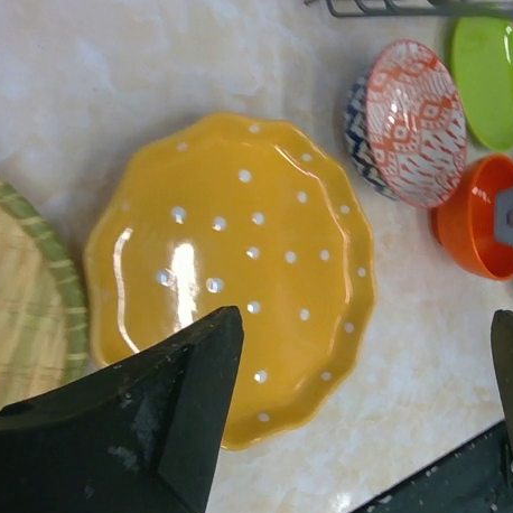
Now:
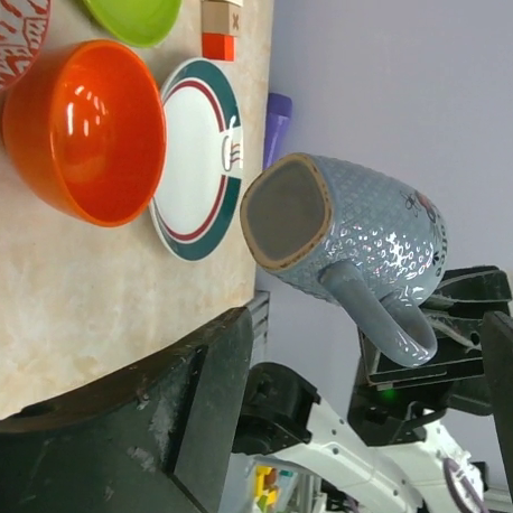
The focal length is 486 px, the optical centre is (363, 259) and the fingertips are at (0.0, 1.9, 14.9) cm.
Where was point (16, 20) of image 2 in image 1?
[448, 156]
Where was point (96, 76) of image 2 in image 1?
[487, 179]
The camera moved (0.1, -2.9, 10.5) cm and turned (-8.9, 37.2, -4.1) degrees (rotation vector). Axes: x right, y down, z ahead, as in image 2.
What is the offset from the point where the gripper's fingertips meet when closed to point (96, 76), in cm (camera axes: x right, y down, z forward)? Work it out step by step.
Match in image 1: (487, 179)
Lens distortion: small
Corrected for the turn = (487, 179) rotated by (8.9, -37.2, 4.1) degrees = (165, 88)
Disparity in x = 165 - 96 = 69 px
Pixels from centre = 165 - 363 = -198 px
Depth = (focal length * move right - pixels from centre * move ahead) / disparity = (486 * 0.1 - (-198) * 10.5) / 69 = (48.6 - (-2079)) / 69 = 2127.6 / 69 = 30.8 cm
Right of the camera ≈ -17.1 cm
Down from the camera ≈ -11.8 cm
From the fingertips = (right, down, depth) - fingertips = (-17.1, -11.8, 30.8) - (0.0, 1.9, 14.9) = (-17.1, -13.7, 15.9) cm
Between the fingers? no
